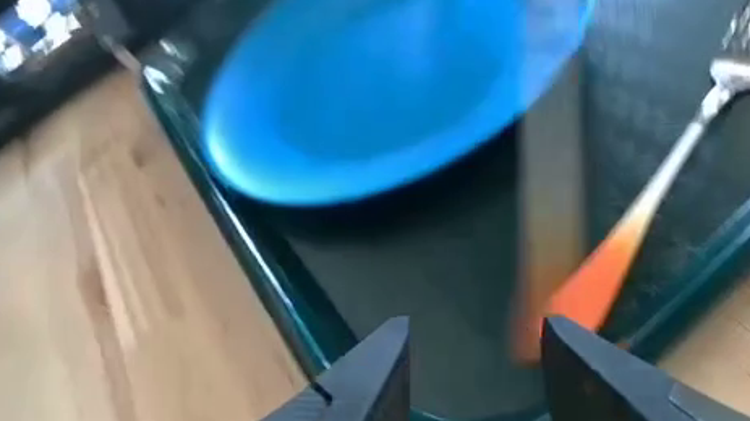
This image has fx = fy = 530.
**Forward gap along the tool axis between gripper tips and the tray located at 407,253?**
130 mm.

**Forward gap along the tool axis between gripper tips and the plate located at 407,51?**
253 mm.

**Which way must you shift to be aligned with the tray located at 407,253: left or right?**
Left.

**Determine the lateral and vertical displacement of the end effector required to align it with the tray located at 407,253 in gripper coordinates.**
Left by 21 mm, down by 31 mm.

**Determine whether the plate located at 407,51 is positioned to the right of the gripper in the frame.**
No.

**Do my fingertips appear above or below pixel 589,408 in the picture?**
Above.

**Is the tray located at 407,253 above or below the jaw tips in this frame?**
Above.

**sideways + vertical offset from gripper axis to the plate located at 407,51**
Left by 25 mm, up by 56 mm.

